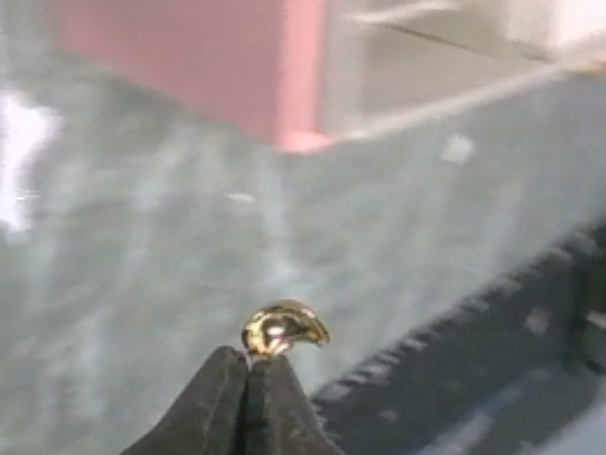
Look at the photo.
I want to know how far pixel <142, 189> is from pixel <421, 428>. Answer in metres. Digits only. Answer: 0.201
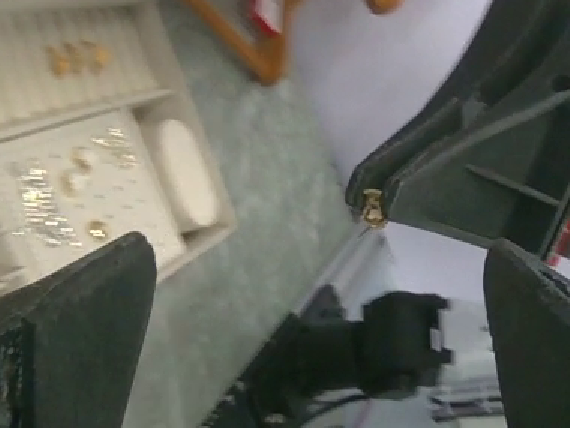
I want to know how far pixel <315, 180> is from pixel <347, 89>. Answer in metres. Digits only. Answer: 0.142
